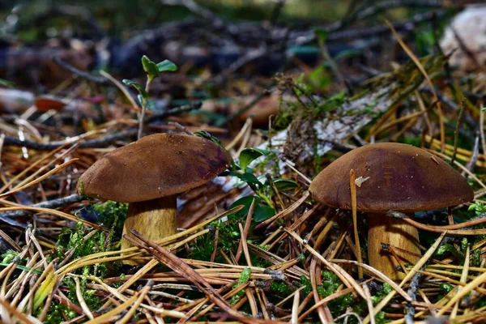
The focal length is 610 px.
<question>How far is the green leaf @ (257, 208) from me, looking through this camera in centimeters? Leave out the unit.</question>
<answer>28.8</answer>
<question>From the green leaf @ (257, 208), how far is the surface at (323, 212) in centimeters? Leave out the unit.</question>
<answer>3.4</answer>
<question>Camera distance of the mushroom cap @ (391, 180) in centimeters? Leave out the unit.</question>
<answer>24.5</answer>
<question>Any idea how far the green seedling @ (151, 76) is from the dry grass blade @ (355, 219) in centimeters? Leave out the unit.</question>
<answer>13.3</answer>
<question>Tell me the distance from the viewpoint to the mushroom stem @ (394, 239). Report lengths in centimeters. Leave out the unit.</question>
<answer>26.9</answer>
